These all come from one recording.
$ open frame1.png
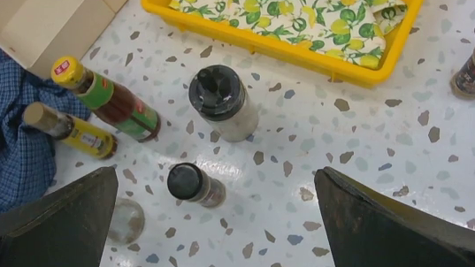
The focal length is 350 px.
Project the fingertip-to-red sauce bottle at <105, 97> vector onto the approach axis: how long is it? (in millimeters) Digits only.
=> 207
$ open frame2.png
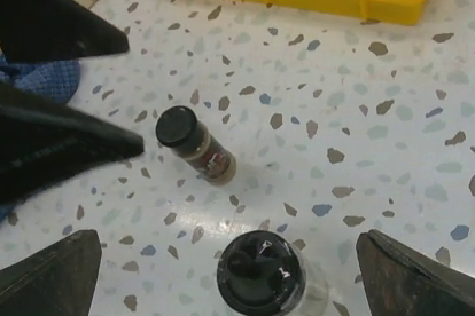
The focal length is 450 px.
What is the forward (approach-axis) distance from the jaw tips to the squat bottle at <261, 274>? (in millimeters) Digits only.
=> 73
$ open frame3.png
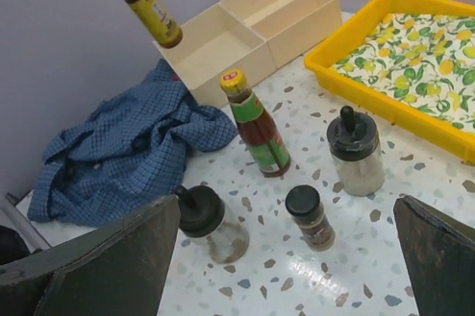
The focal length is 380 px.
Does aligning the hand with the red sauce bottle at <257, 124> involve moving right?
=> No.
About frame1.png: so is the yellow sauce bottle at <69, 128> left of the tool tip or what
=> Yes.
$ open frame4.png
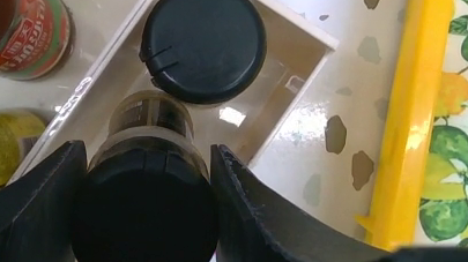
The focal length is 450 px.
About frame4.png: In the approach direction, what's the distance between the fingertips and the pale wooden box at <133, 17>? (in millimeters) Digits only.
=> 63
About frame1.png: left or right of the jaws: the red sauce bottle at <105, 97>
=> left
